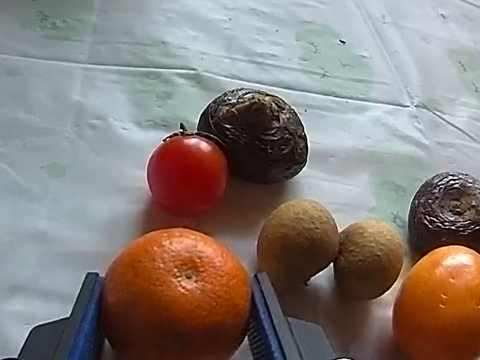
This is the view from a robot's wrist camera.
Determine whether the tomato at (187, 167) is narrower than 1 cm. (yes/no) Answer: No
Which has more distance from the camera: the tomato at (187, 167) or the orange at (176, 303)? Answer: My answer is the tomato.
